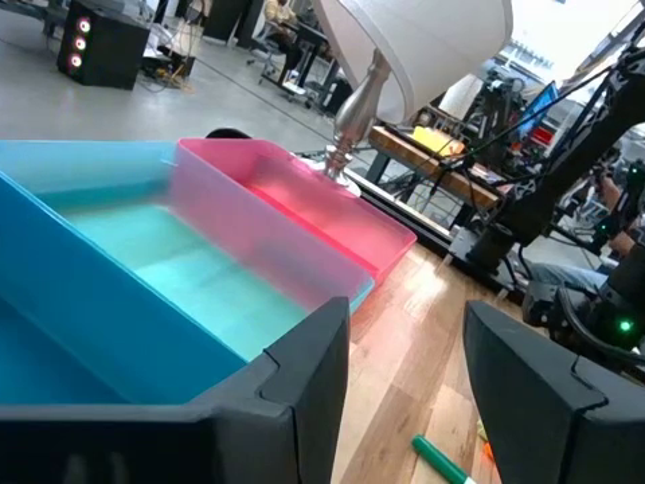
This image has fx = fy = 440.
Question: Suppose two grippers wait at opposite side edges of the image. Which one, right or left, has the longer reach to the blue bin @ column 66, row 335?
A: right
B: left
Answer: A

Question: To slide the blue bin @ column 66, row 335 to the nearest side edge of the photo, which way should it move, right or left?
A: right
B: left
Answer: B

